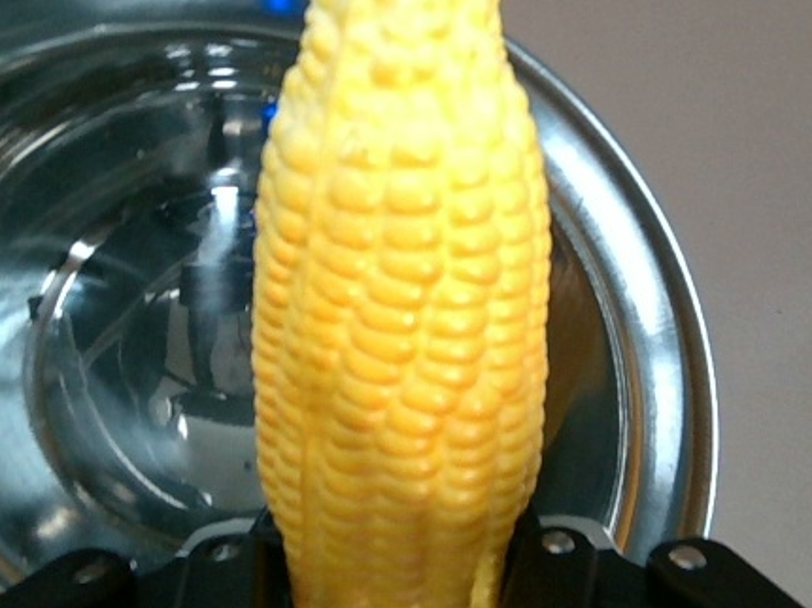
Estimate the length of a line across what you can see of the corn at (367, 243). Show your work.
Actual size: about 4.3 cm
Edge pixels: (255, 243), (548, 243)
Apparent size = 548 - 255 = 293 px
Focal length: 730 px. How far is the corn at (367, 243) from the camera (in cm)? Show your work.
Depth = focal length * actual size / apparent size = 730 * 4.3 / 293 = 10.7 cm
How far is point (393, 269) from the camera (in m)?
0.098
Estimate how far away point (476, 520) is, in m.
0.115
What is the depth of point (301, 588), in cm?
12.1
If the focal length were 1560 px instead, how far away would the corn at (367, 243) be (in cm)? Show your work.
Depth = focal length * actual size / apparent size = 1560 * 4.3 / 293 = 22.9 cm
